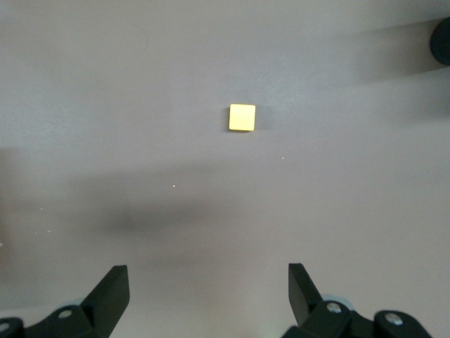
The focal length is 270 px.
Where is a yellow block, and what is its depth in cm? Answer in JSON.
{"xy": [242, 114], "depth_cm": 54.6}
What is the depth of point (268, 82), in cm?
56.9
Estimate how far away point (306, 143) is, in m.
0.59
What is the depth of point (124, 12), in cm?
55.1
